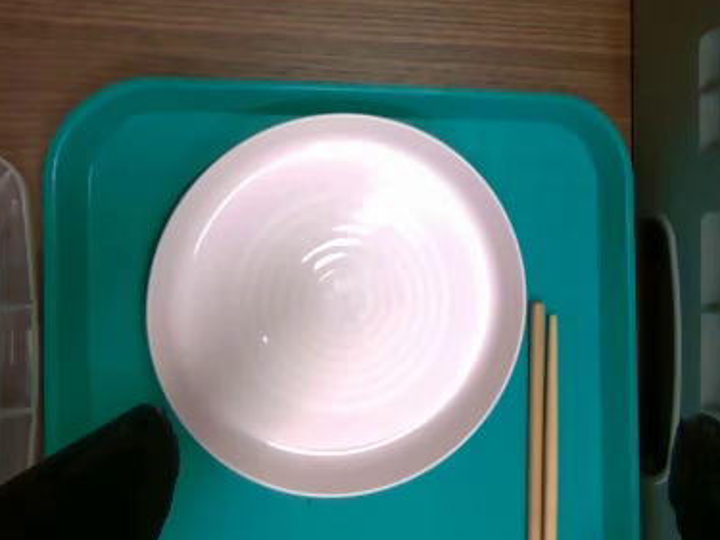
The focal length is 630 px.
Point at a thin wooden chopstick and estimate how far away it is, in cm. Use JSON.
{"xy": [536, 308], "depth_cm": 35.0}
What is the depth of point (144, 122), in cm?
29.7
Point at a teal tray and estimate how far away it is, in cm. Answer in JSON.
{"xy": [152, 129], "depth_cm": 29.8}
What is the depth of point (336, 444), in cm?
31.4
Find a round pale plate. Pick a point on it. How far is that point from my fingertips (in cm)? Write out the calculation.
Where the fingertips would meet: at (419, 437), depth: about 9.5 cm
Round pale plate: at (336, 291), depth: about 31.8 cm
Ahead = object depth - fingertip depth = 31.8 - 9.5 = 22.3 cm
Right of the fingertips: about -4.4 cm
Down from the fingertips: about 0.4 cm
Straight-line distance = sqrt(ahead^2 + right^2 + down^2) = sqrt(22.3^2 + (-4.4)^2 + 0.4^2) = 22.7 cm
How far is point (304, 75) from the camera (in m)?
0.322
